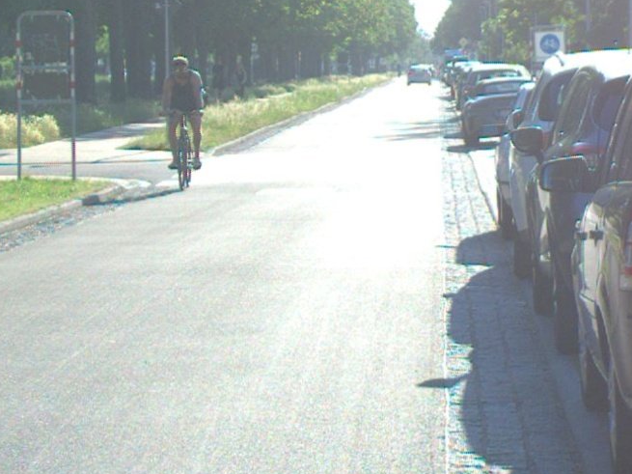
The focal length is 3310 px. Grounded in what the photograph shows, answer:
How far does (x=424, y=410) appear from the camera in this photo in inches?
602

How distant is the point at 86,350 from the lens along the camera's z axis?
18130 millimetres

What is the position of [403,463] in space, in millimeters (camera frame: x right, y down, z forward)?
(350, 900, 13261)

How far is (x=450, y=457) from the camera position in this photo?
1351 cm

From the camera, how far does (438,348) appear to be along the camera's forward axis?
1852 cm

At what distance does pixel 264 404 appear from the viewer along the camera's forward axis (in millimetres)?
15582

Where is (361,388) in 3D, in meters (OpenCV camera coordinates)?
(0.22, 0.74, 16.21)

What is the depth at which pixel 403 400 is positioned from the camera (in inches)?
620

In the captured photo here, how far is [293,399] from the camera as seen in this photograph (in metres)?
15.7

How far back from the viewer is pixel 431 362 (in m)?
17.6

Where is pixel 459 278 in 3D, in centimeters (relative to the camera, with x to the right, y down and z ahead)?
(105, 30, 2414)

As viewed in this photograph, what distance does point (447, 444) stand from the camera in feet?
45.5
